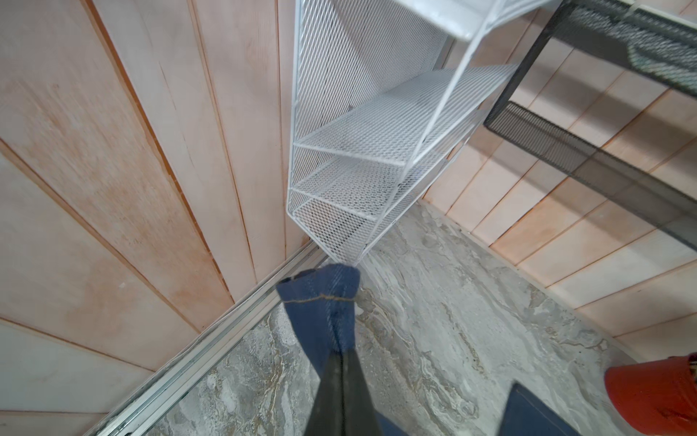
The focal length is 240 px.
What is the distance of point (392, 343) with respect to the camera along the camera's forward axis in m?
0.403

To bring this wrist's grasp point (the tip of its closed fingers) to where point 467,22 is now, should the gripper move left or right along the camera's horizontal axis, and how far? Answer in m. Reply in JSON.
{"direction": "right", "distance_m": 0.055}

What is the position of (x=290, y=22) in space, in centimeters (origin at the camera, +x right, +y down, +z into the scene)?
(-4.6, -16.7, 21.7)

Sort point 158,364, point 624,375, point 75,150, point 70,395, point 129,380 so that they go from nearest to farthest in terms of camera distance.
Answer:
point 75,150 < point 70,395 < point 129,380 < point 158,364 < point 624,375

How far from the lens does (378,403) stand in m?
0.353

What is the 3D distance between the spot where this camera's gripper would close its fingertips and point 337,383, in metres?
0.021

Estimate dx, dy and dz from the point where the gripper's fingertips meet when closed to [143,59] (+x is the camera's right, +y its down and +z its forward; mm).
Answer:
(-127, -149, 61)

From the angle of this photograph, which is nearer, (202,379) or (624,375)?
(202,379)

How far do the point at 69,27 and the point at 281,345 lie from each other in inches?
14.69

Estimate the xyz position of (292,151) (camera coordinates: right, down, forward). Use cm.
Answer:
(-5.4, -7.1, 26.1)

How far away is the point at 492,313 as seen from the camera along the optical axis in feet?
1.512

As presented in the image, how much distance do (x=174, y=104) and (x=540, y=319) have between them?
0.638 meters

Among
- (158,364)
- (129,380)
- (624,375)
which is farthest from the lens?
(624,375)

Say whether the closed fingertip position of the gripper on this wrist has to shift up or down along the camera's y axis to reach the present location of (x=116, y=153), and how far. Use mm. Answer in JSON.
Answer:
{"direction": "up", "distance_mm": 97}

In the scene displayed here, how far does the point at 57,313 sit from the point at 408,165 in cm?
31.0

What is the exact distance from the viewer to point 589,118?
0.359 metres

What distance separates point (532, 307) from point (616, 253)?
0.157 m

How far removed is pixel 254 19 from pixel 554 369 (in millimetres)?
624

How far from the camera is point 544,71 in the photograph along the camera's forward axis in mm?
365

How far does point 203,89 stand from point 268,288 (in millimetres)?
319

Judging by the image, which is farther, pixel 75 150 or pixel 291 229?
pixel 291 229

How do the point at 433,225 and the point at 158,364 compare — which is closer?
the point at 158,364

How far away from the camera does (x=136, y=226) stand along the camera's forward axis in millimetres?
218

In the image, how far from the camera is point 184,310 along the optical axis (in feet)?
1.108

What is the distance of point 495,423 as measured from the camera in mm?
362

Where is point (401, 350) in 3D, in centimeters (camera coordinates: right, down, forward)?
(9.7, 19.5, 39.8)

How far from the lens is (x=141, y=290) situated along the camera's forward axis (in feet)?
0.856
